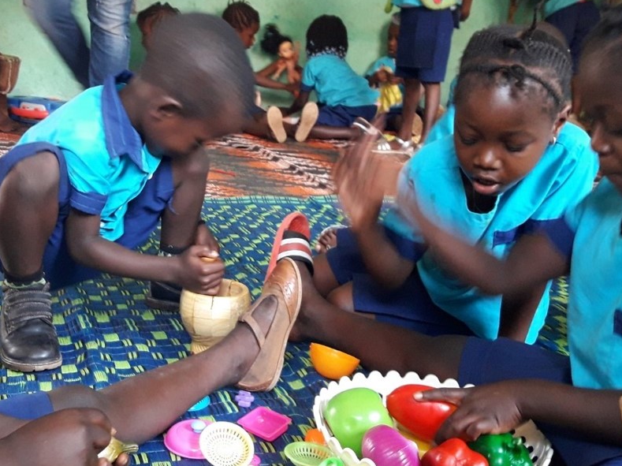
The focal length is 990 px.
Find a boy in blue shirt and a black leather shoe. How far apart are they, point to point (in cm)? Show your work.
Boy in blue shirt: at (116, 185), depth ≈ 138.4 cm
Black leather shoe: at (27, 330), depth ≈ 132.6 cm
Offset across the image ≈ 22.4 cm
Depth offset = 138.4 − 132.6 = 5.8 cm
Total distance = √(offset across the image² + depth offset²) = √(22.4² + 5.8²) = 23.1 cm
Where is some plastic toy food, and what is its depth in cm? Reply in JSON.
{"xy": [417, 411], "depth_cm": 110.9}
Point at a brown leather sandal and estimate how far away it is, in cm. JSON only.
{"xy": [274, 330], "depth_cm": 129.9}
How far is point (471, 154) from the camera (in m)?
1.236
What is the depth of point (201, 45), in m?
1.287
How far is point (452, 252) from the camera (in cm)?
120.8
